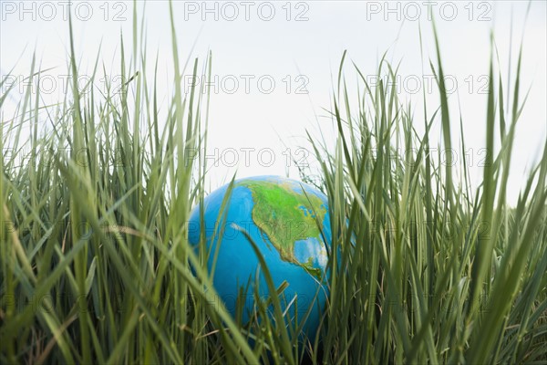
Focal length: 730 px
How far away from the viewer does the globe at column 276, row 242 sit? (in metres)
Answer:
1.266 metres.
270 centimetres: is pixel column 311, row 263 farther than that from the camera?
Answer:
No.
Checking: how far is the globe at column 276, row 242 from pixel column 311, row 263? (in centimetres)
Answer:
7.0 centimetres.
